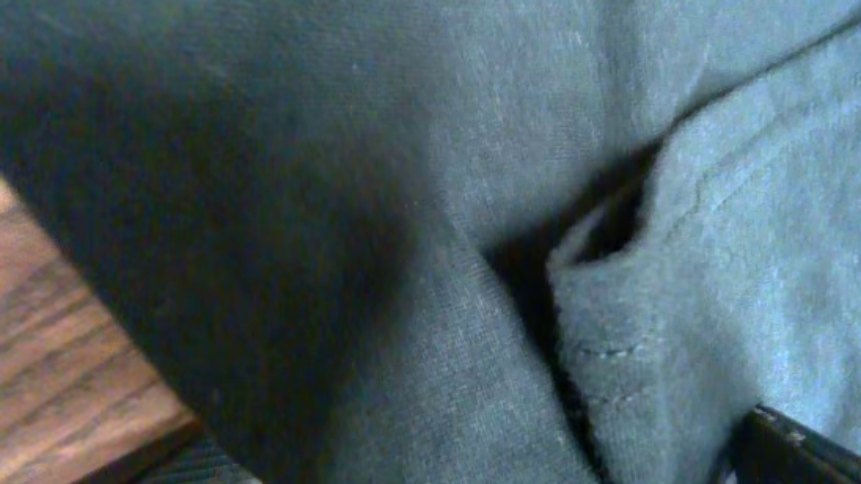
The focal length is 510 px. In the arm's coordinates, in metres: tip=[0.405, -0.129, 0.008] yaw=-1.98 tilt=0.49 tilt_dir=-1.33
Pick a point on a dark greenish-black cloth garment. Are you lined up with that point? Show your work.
Dark greenish-black cloth garment: pixel (490, 212)
Going straight down, the gripper lands at: (499, 425)
Error right in the picture: about 0.000 m
Error up in the picture: about 0.039 m
Picture right, in the arm's axes = (cos(yaw), sin(yaw)) = (cos(-1.98), sin(-1.98)) = (-0.398, -0.917)
Picture up, in the arm's axes = (-sin(yaw), cos(yaw)) = (0.917, -0.398)
Move = error right * picture right + error up * picture up = 0.000 * (-0.398, -0.917) + 0.039 * (0.917, -0.398) = (0.036, -0.016) m
New position = tip + move = (0.405, -0.129) + (0.036, -0.016) = (0.441, -0.145) m
Distance to move = sqrt(0.036^2 + (-0.016)^2) = 0.039 m
Lined up (within 0.02 m)? 0.039 >= 0.02, so no
